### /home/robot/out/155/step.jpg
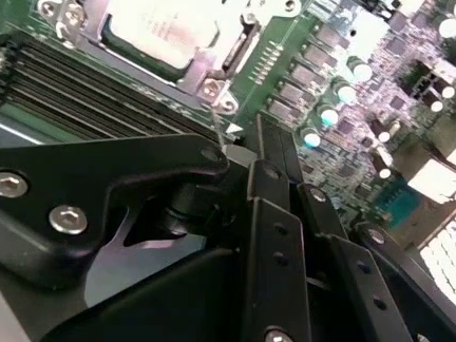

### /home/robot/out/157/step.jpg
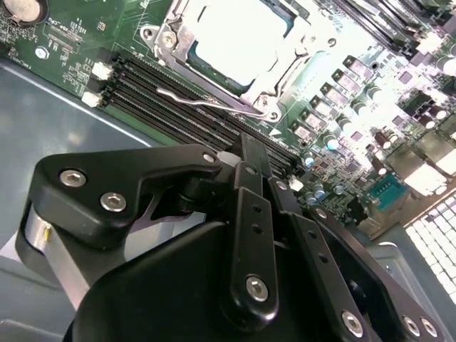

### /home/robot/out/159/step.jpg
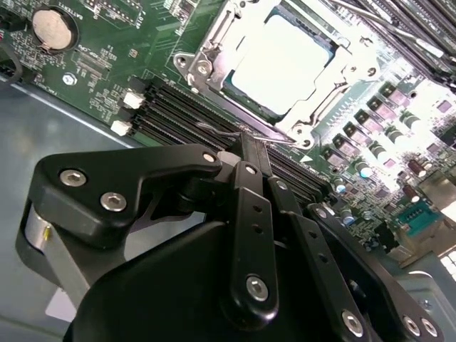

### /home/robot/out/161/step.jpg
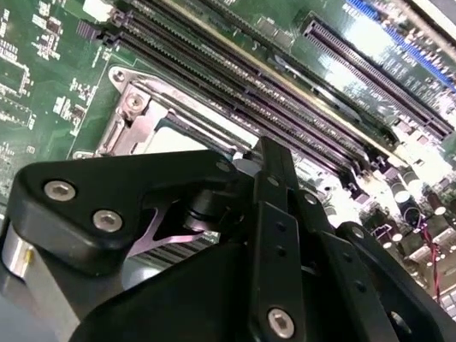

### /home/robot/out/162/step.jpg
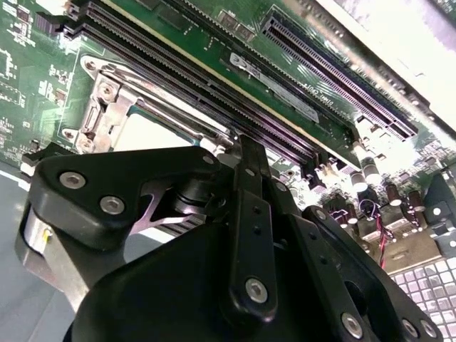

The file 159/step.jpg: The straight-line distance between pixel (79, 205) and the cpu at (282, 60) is 128 mm.
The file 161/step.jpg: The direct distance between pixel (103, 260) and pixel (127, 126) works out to 114 mm.
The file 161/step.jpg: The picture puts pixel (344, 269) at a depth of 85 mm.
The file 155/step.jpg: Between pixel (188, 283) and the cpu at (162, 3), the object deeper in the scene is the cpu at (162, 3).
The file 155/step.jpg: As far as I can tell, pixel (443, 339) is 94 mm from the camera.
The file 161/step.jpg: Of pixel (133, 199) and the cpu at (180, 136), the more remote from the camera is the cpu at (180, 136).
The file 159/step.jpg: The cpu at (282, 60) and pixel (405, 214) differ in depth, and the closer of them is the cpu at (282, 60).
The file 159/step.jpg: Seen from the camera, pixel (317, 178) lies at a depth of 203 mm.
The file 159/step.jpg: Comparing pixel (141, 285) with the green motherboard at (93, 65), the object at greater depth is the green motherboard at (93, 65).
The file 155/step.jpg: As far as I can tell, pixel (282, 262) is 85 mm from the camera.
